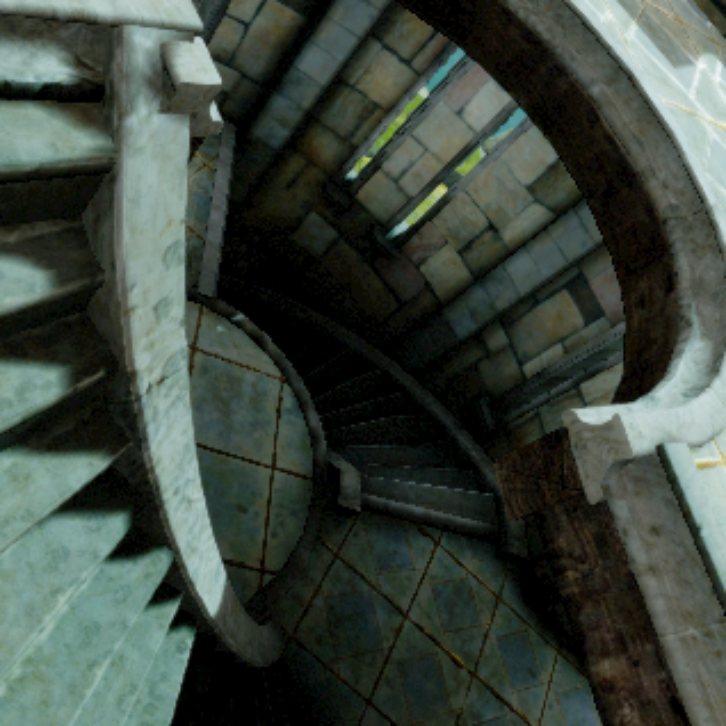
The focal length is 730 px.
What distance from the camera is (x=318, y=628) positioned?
6698 mm

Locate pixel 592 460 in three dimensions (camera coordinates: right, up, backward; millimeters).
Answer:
(874, -371, -2828)

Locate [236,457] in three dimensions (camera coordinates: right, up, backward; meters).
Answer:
(-1.23, -0.91, -7.00)

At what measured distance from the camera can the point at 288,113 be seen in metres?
8.66

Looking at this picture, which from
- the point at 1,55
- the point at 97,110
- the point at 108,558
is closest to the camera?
the point at 1,55

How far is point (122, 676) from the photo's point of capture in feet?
10.3

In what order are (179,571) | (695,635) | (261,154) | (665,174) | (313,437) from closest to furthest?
1. (695,635)
2. (179,571)
3. (665,174)
4. (313,437)
5. (261,154)

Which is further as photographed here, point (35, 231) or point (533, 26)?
point (533, 26)

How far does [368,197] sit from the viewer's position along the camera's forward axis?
9.43m

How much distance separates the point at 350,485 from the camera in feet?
24.1

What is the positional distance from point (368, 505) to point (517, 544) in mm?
1919

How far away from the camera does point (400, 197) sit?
9228mm

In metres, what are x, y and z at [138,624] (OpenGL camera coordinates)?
(-1.02, -1.18, -3.29)

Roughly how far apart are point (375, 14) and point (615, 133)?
390 cm

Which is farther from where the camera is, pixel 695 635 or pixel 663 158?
pixel 663 158

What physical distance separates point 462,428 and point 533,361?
54.1 inches

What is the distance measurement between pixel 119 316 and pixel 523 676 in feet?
22.6

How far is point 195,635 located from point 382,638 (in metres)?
3.52

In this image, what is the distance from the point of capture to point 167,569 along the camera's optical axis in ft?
10.4

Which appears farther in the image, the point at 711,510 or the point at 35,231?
the point at 711,510

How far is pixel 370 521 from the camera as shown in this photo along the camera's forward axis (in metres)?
7.58

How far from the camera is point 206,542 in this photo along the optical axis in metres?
3.49

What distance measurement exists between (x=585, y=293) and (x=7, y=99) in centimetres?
701
